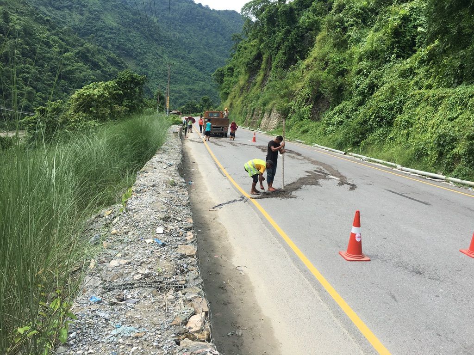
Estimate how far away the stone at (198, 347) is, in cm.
271.7
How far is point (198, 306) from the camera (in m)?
3.40
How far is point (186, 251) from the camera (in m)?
4.72
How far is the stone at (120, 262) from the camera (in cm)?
406.6
